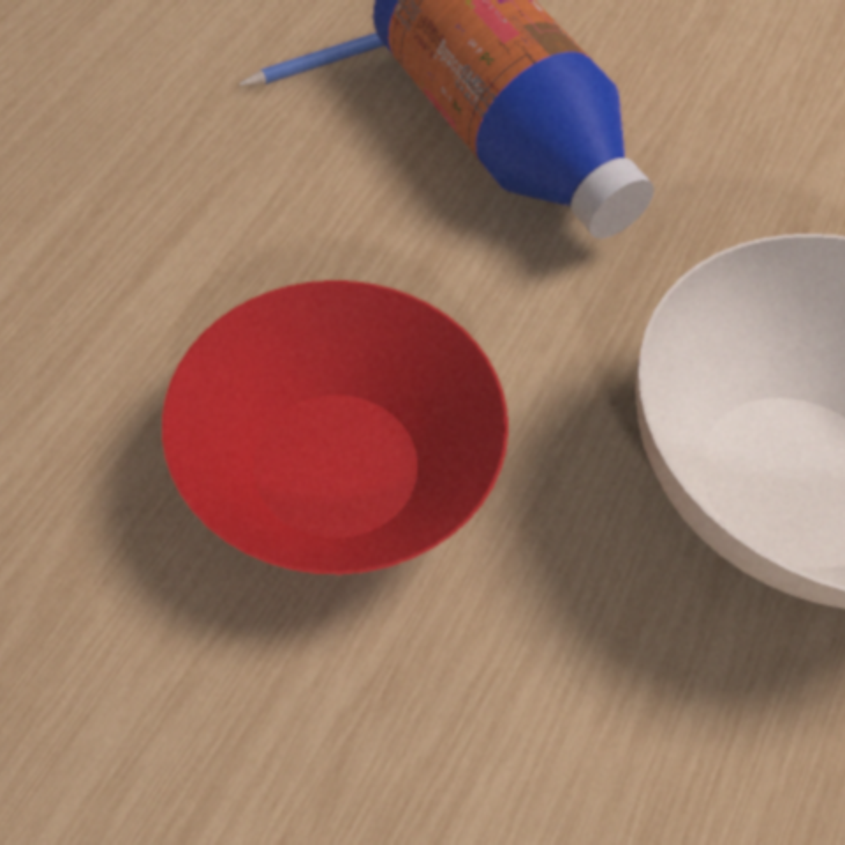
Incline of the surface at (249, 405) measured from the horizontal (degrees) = 50
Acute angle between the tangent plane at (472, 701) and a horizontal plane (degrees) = 0
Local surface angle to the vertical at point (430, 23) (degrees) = 38
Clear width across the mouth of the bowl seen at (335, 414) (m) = 0.12
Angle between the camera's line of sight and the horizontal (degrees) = 58
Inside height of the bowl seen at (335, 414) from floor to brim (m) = 0.03
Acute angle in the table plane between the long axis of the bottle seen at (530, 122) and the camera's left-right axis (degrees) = 60
